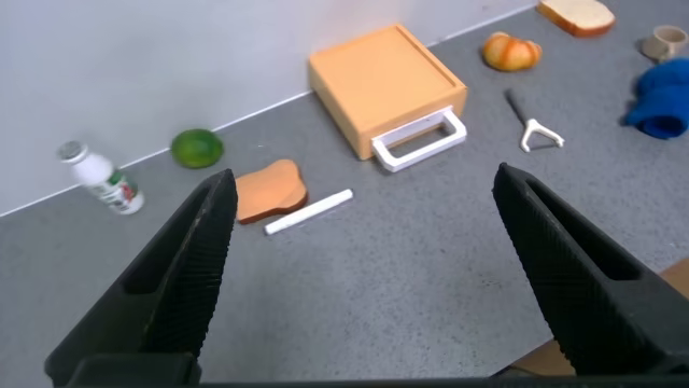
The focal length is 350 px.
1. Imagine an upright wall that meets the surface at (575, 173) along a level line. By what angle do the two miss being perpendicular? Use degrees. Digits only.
0
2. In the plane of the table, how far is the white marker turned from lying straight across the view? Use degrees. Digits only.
26
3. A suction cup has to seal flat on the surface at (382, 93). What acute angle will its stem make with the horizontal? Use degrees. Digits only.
89
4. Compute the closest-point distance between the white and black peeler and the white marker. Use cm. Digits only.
29
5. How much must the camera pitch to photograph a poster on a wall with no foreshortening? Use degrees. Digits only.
58
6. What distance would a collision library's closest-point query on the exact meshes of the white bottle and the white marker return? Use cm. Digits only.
22
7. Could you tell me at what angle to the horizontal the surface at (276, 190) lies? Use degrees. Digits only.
1
